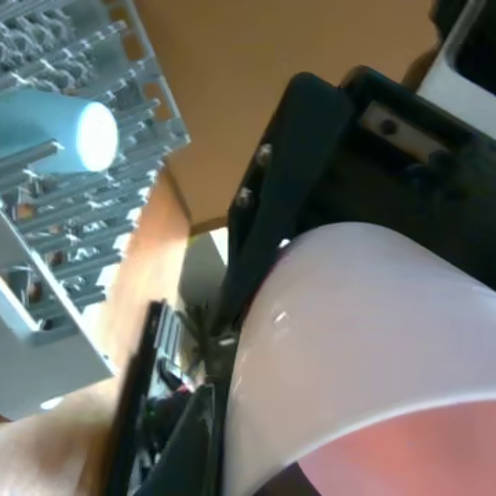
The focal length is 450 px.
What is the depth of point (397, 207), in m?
0.149
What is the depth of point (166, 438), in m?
0.477
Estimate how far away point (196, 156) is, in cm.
84.6
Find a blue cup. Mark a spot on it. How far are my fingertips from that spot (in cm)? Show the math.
Where the fingertips would meet: pixel (226, 407), depth ≈ 9.5 cm
Blue cup: pixel (53, 131), depth ≈ 36.6 cm
Ahead = object depth - fingertip depth = 36.6 - 9.5 = 27.1 cm
Right of the fingertips ≈ -14.5 cm
Down from the fingertips ≈ -13.1 cm
Total distance = √(ahead² + right² + down²) = √(27.1² + (-14.5)² + (-13.1)²) = 33.4 cm
